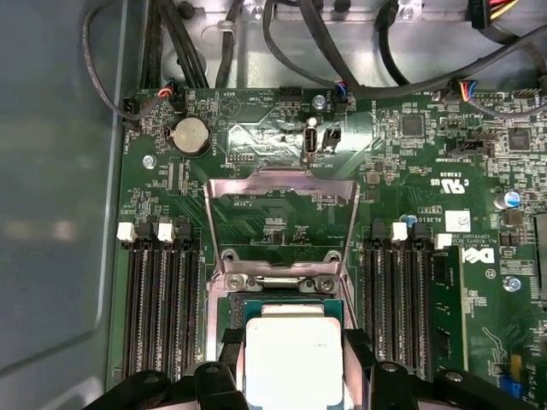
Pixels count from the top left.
What's the straight distance from the cpu cover at [216, 231] over to the spot at [173, 36]? Reply in plain English.
The distance is about 12.6 centimetres.

The spot at [314, 317] and the cpu cover at [216, 231]: which one is nearer to the camera? Reply in plain English.
The spot at [314, 317] is in front.

Range to the spot at [185, 386]? Reply in plain English.
10.0 centimetres from the camera.

Quick one: depth of the spot at [542, 268]? Reply in plain English.
The spot at [542, 268] sits about 17.3 centimetres away.

Report the depth value at the spot at [173, 36]. Reply in plain English.
That's 20.7 centimetres.

How much distance separates the camera from the spot at [490, 211]? Reply in plain English.
18.0 centimetres, roughly.

Say the depth of the spot at [431, 145]. Reply in plain English.
Approximately 18.6 centimetres.

How far does the camera sit from the spot at [418, 55]? Reply in plain English.
20.7 centimetres or so.

